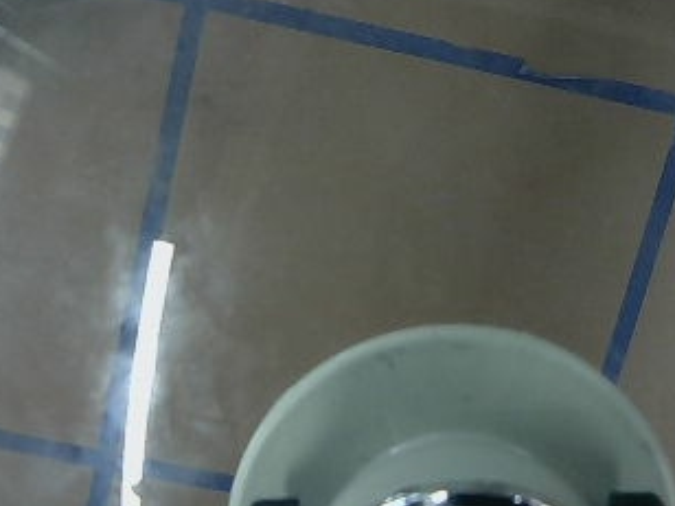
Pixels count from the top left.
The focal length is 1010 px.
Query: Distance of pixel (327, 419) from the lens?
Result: 6.2 in
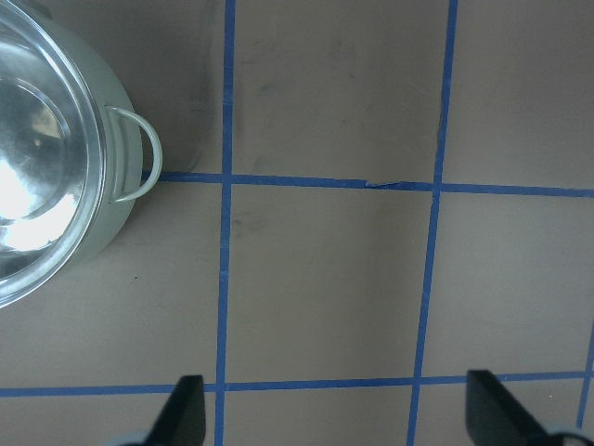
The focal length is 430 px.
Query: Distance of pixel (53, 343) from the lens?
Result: 17.9 in
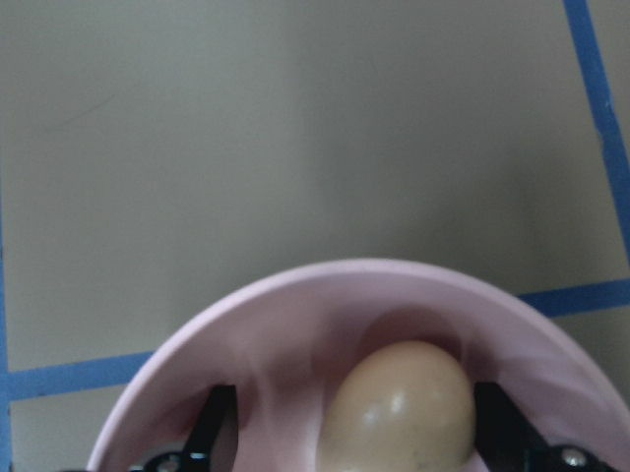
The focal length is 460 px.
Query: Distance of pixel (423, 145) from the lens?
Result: 7.0 in
